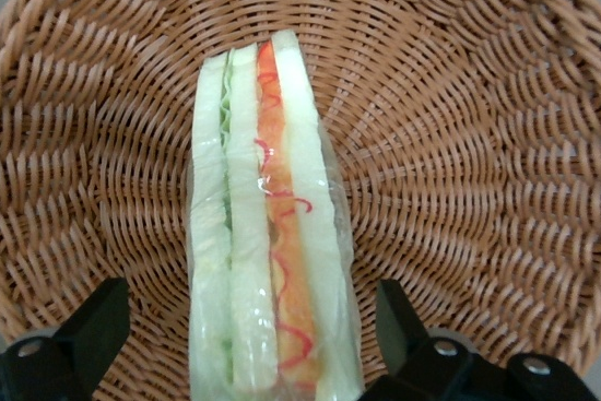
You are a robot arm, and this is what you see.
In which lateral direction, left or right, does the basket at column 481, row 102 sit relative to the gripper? Should be right.
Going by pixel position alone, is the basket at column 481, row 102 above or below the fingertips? The basket at column 481, row 102 appears above the fingertips in the picture.
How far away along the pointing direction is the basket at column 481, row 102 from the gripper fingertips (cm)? 6.3 cm forward.
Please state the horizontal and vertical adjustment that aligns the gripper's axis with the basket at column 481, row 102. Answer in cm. Move 11.2 cm right and 6.8 cm up.
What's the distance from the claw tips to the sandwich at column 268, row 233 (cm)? About 4.0 cm from the sandwich at column 268, row 233.
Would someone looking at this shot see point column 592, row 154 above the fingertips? Yes.
